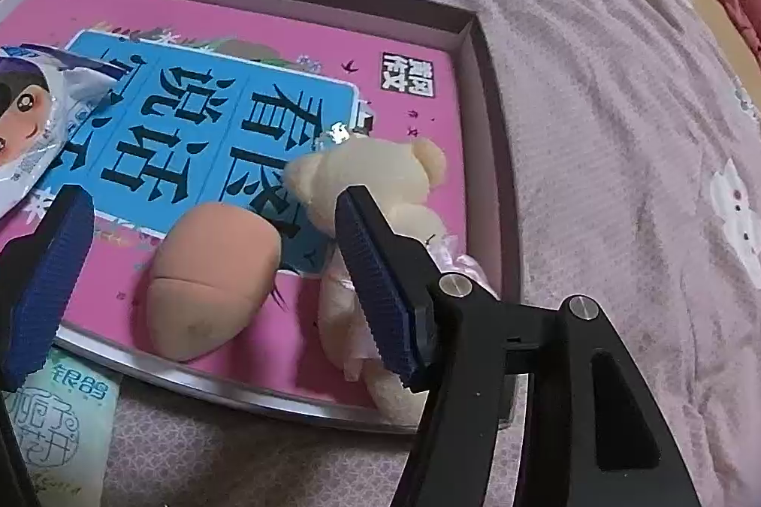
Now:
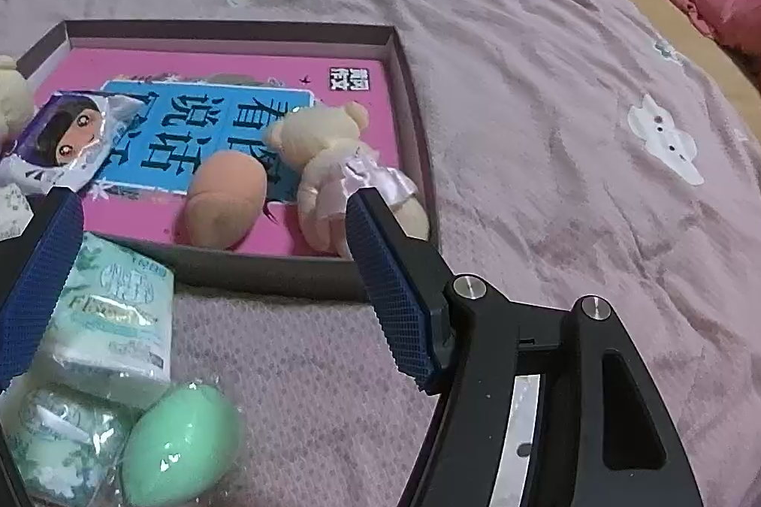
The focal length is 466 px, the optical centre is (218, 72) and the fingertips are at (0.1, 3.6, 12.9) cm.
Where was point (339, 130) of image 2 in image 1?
[405, 188]
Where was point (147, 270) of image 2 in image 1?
[75, 393]
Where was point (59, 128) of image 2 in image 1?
out of view
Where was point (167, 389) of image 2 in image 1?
out of view
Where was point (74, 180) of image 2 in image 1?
[3, 197]
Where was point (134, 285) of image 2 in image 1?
[51, 424]
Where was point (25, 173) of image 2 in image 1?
out of view
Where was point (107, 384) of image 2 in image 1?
out of view
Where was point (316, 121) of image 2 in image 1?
[371, 167]
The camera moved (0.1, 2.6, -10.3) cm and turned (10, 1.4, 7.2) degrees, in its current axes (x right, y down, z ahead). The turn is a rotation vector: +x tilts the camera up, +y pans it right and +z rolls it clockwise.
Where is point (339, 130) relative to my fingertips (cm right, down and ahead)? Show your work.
In image 1: (405, 188)
Lens distortion: large, but it mostly cancels out here
Corrected for the turn = (405, 188) rotated by (-10, -1.4, -7.2) degrees = (421, 252)
Parallax in y = 252 - 130 = 122 px
Pixels from centre = 252 - 72 = 180 px
Depth = (focal length * move down - pixels from centre * move ahead) / parallax = (466 * 2.6 - 180 * (-10.3)) / 122 = (1211.6 - (-1854)) / 122 = 3065.6 / 122 = 25.1 cm
Right of the camera: about 6.8 cm
Down from the camera: about 3.2 cm
Offset = (right, down, depth) - fingertips = (6.8, 3.2, 25.1) - (0.1, 3.6, 12.9) = (6.7, -0.4, 12.2) cm
If I closed now, would that point be between the fingertips? no
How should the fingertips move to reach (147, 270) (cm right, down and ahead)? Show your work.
In image 1: (75, 393)
Lens distortion: too large to triangulate
Depth: about 19.0 cm
Right of the camera: about -3.1 cm
Down from the camera: about 8.7 cm
Offset = (right, down, depth) - fingertips = (-3.1, 8.7, 19.0) - (0.1, 3.6, 12.9) = (-3.2, 5.1, 6.1) cm
If I closed now, would that point be between the fingertips? no
